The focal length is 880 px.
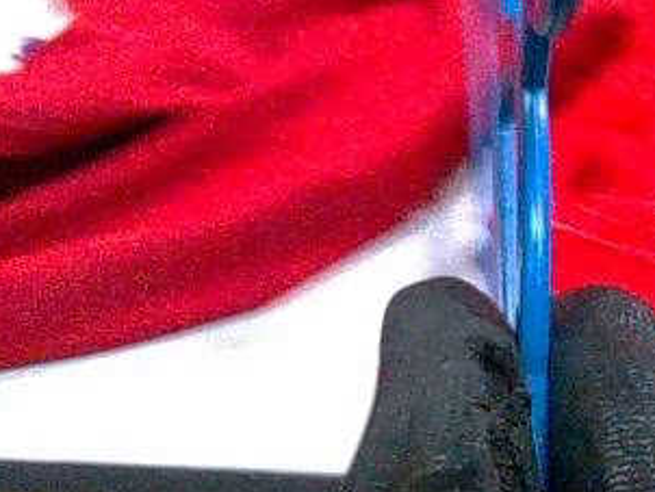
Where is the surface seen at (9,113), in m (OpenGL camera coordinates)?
(-0.094, 0.039, -0.280)

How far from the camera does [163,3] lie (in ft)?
1.104

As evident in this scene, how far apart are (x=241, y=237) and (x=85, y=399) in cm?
6.7

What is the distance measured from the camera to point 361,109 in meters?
0.331

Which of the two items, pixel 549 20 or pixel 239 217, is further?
pixel 239 217

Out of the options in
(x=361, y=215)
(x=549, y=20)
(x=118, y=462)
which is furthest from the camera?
(x=361, y=215)

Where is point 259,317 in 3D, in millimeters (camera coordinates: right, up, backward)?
(-21, -23, -283)

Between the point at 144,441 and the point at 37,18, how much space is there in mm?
308

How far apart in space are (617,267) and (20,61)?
0.679 ft

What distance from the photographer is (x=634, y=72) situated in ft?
1.137

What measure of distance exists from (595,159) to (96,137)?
167 mm

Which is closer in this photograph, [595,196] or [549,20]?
[549,20]

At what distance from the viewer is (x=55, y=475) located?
24.0 cm

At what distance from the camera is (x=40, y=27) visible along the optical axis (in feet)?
1.545

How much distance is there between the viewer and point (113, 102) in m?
0.293

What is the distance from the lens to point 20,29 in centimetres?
46.8

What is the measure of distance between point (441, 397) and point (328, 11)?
32.0 centimetres

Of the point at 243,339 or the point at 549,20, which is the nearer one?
the point at 549,20

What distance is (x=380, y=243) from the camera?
31.4 cm

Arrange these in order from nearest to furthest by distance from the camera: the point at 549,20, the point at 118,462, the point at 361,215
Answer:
the point at 549,20, the point at 118,462, the point at 361,215

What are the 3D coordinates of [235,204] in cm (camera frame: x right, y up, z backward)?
(-2.9, 1.3, -28.8)

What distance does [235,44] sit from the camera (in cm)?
33.7

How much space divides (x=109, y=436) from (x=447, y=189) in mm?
162
